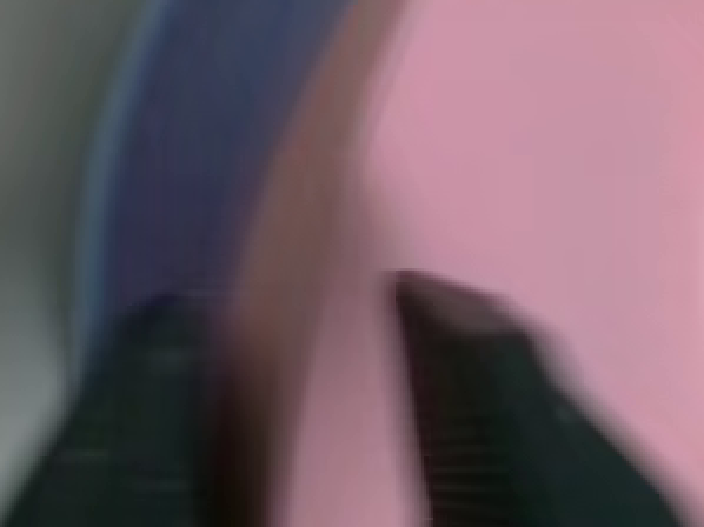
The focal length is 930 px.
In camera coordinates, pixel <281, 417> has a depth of 84 millimeters.
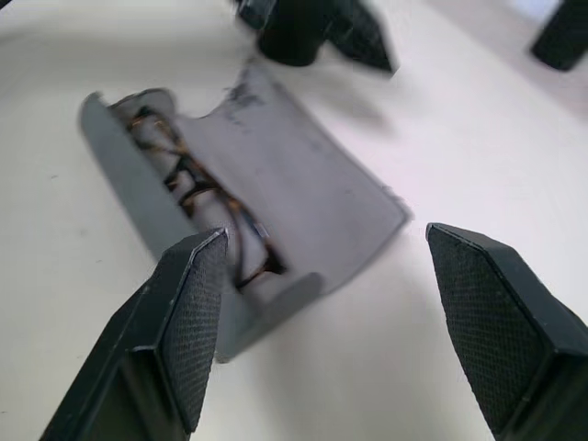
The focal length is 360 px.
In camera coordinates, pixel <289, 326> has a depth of 169 millimeters.
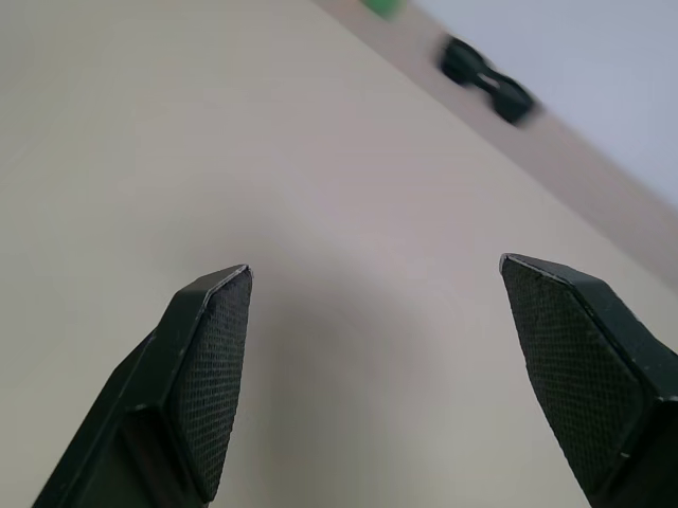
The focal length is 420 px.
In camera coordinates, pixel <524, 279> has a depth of 90 millimeters.
